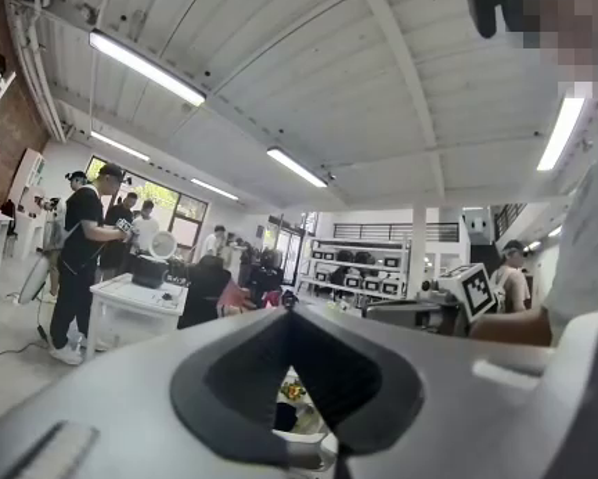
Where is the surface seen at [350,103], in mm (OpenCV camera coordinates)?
(571, -1410, 1862)

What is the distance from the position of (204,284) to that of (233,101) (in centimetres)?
222.4

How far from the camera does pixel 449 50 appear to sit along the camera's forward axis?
3.343 feet

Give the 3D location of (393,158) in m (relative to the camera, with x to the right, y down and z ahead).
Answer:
(1.374, -1.119, 2.689)

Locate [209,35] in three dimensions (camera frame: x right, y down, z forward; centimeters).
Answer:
(-76.3, -175.3, 117.6)

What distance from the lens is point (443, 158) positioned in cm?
245.1

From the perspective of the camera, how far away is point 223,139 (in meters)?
2.904

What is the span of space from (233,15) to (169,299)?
7.096 ft

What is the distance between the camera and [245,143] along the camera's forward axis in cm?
295.1

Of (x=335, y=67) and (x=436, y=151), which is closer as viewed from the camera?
(x=335, y=67)

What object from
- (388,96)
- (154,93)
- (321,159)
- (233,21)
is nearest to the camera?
(233,21)

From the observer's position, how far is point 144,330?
1166 millimetres

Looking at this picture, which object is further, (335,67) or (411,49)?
(335,67)

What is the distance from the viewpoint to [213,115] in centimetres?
204.2

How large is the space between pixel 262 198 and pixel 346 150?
2584 mm

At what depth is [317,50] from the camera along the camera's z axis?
1303 mm

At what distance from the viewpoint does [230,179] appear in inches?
169.50

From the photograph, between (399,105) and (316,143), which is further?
(316,143)

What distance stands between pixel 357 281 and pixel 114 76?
490.4 cm

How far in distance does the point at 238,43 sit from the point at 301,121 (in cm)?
117.4

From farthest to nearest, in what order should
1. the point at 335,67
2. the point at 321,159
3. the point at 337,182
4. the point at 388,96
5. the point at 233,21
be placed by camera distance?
the point at 337,182, the point at 321,159, the point at 388,96, the point at 335,67, the point at 233,21

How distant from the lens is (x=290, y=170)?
3717 mm

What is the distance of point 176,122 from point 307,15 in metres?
2.527
